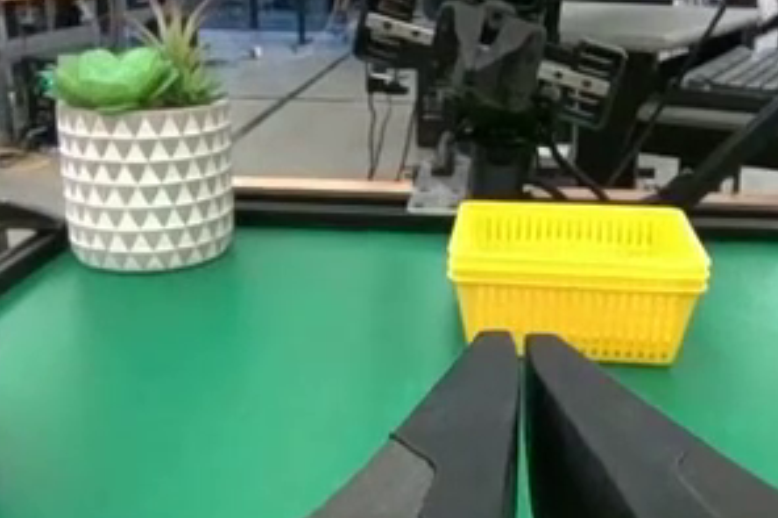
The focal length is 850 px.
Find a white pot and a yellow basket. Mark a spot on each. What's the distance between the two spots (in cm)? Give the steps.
White pot: at (148, 159), depth ~ 64.1 cm
Yellow basket: at (584, 274), depth ~ 50.3 cm
Offset across the image ~ 31.5 cm
Depth offset = 64.1 - 50.3 = 13.8 cm
Distance = sqrt(offset across the image**2 + depth offset**2) = sqrt(31.5**2 + 13.8**2) = 34.4 cm
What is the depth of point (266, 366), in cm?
52.2
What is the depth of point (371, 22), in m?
0.589
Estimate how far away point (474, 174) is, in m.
0.778
